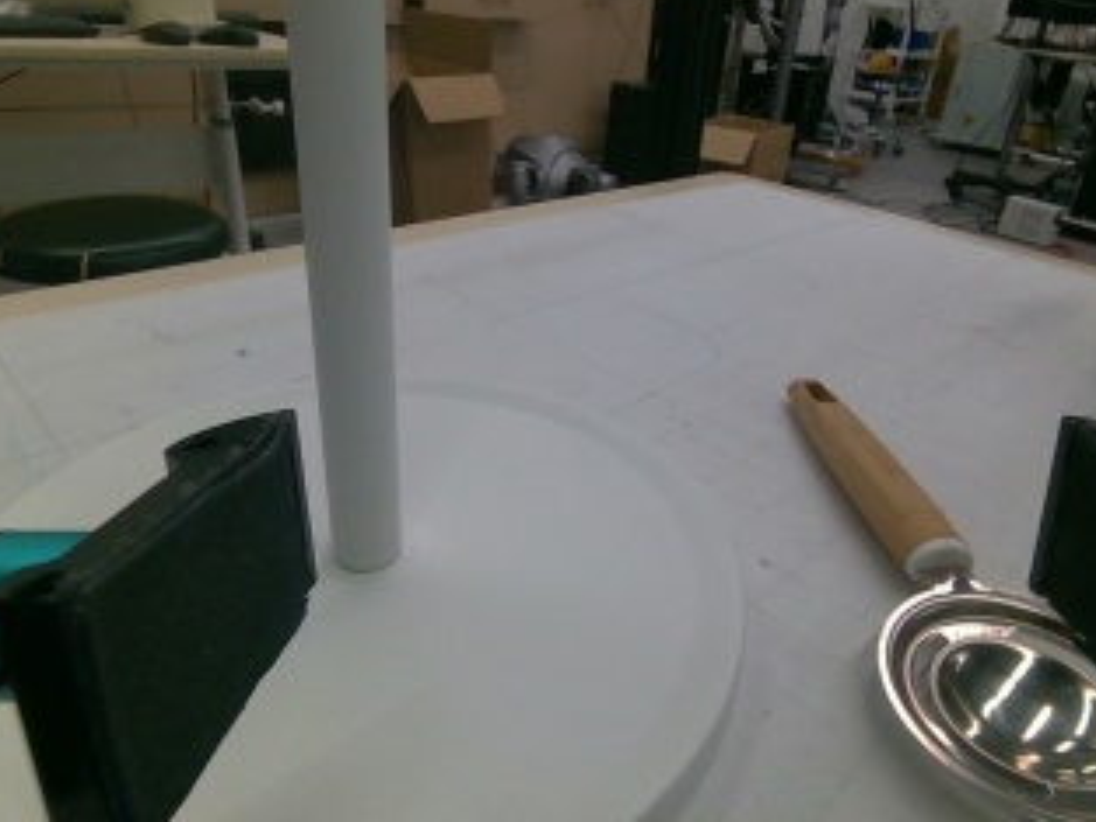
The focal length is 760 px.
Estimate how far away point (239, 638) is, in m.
0.076
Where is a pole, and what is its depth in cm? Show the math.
Location: (344, 260)
Edges: (310, 278), (390, 275)
Size in the image = √((390 − 310)² + (278 − 275)²) = 80 px
Actual size ≈ 1.7 cm
Distance from the camera = focal length × actual size ÷ size in the image = 760 × 1.7 ÷ 80 = 16.1 cm
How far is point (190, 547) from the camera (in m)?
0.068
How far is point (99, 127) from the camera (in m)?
1.841
